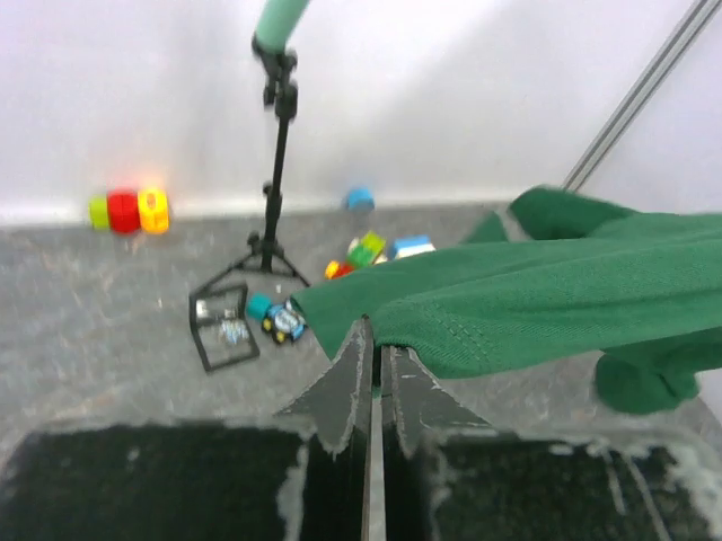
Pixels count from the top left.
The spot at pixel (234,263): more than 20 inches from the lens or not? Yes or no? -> Yes.
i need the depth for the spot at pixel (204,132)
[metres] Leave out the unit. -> 0.69
